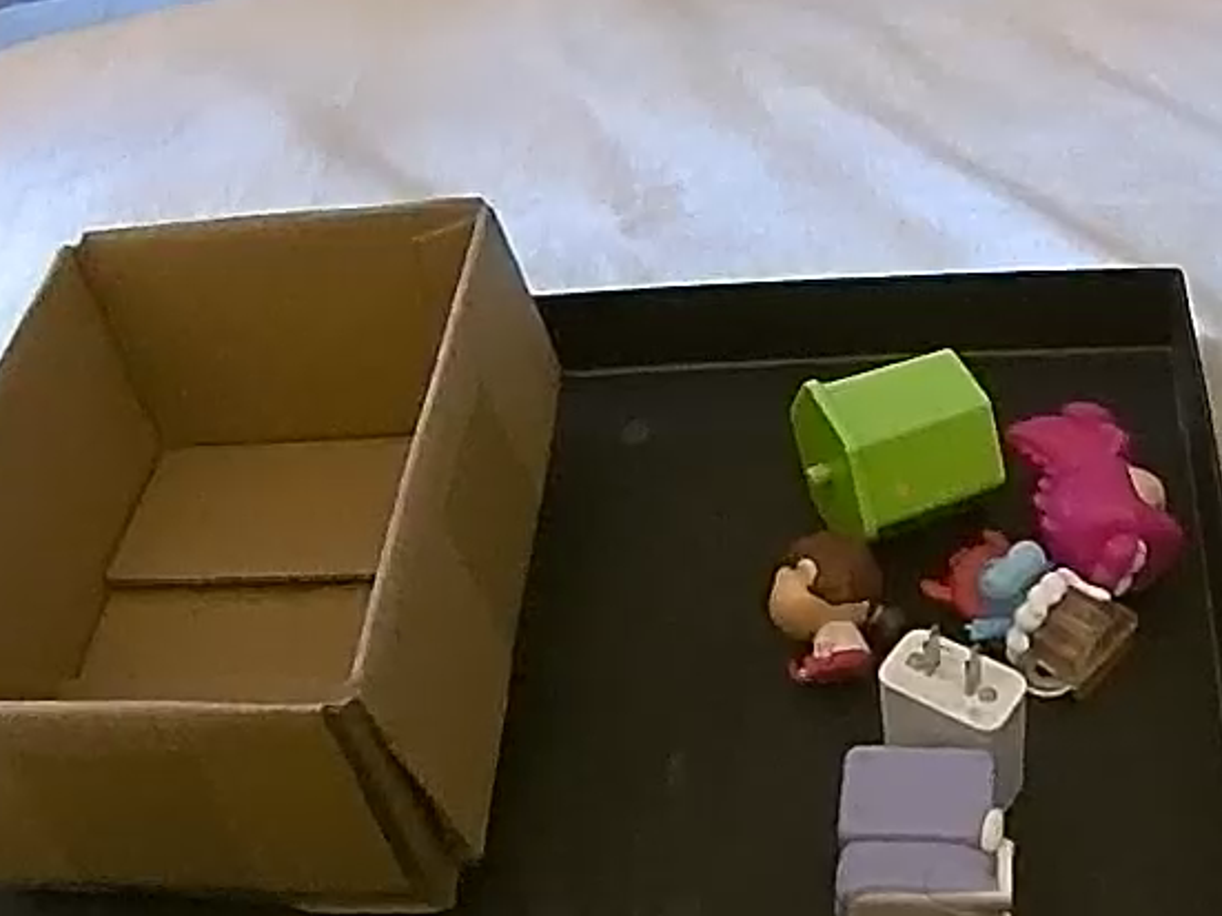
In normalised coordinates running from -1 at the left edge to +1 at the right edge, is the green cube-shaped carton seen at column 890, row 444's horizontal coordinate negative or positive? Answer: Positive
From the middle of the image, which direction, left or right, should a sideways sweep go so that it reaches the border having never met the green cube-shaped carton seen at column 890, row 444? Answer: Left
